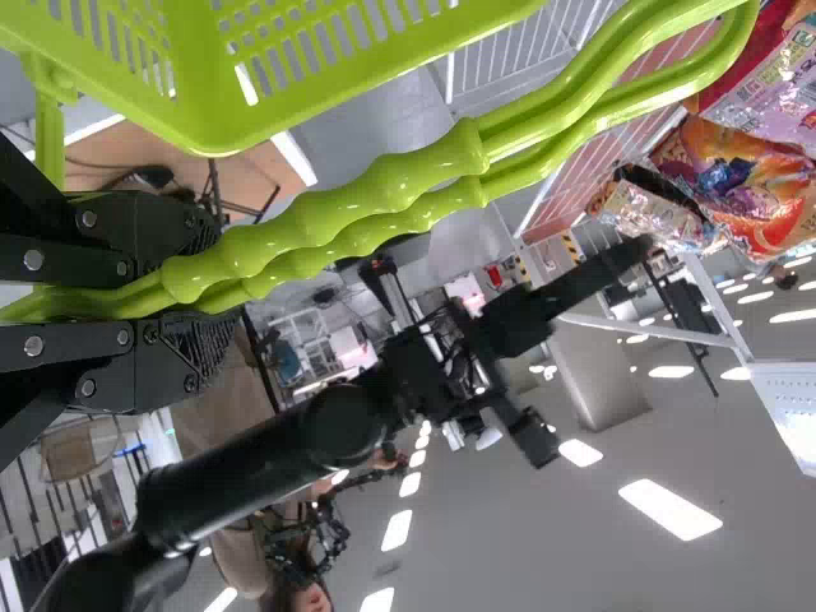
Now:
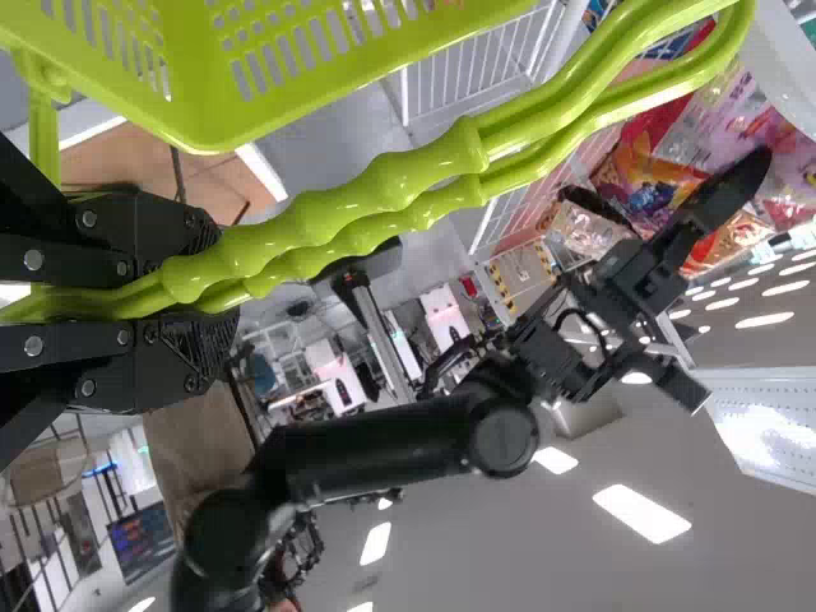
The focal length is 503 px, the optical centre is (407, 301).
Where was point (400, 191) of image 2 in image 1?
moved
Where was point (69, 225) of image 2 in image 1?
on the gripper
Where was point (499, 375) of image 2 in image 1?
moved
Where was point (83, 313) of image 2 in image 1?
on the gripper
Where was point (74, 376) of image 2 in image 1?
on the gripper
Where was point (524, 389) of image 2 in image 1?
moved
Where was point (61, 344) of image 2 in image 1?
on the gripper
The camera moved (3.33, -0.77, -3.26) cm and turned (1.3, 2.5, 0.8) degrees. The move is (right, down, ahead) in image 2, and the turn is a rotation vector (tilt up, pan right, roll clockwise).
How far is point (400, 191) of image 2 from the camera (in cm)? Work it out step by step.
Same point in image 1: it moved, so can't triangulate
Depth: about 12.9 cm
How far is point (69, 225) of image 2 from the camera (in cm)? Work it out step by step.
Same point in image 1: it moves with the camera, so can't triangulate
Depth: about 13.7 cm
